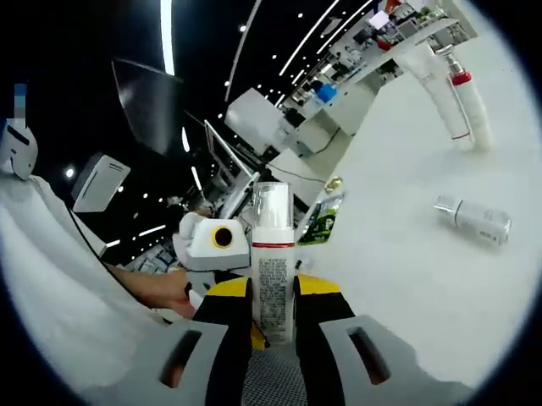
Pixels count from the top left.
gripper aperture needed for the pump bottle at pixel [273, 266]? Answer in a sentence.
The true width of the pump bottle at pixel [273, 266] is 2.6 cm.
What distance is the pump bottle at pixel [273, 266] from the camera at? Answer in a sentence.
In this image, the depth of the pump bottle at pixel [273, 266] is roughly 10.0 cm.
